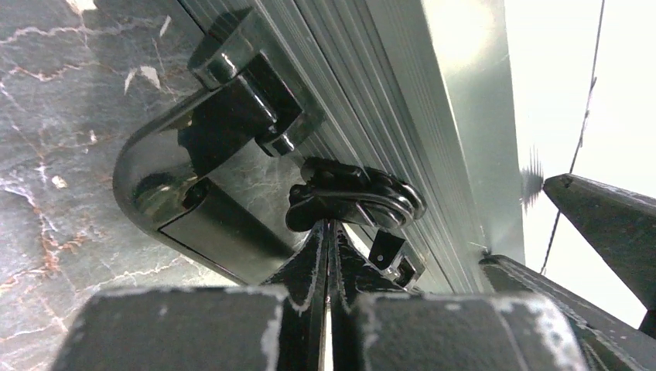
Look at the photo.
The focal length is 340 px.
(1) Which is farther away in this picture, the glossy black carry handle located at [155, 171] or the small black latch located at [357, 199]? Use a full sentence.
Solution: Of the glossy black carry handle located at [155, 171] and the small black latch located at [357, 199], the one sitting further away is the small black latch.
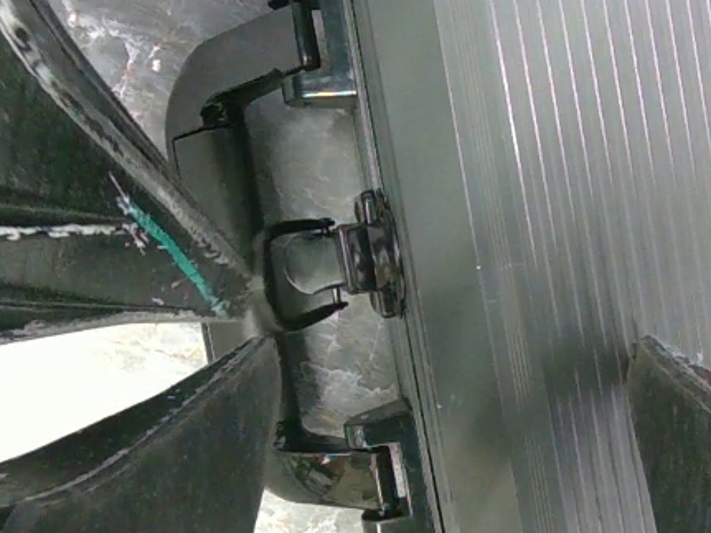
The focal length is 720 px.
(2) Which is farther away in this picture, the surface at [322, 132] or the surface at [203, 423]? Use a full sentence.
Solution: Of the surface at [322, 132] and the surface at [203, 423], the one sitting further away is the surface at [322, 132].
